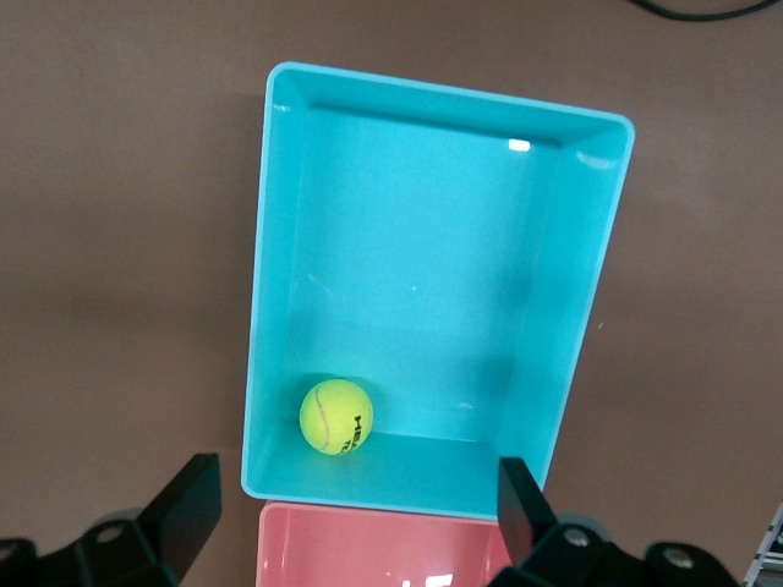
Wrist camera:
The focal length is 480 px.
> Please check if the yellow-green tennis ball's width goes beyond 4 centimetres. Format: JSON
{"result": true}
> the blue bin @ (436, 219) how wide
(in centimetres) Format: JSON
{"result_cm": 23.8}
> How far back from the lens is the yellow-green tennis ball? (in centimetres) Format: JSON
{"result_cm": 40.1}
> Give me the depth of the pink bin @ (311, 544). (in centimetres) Format: JSON
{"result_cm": 50.3}
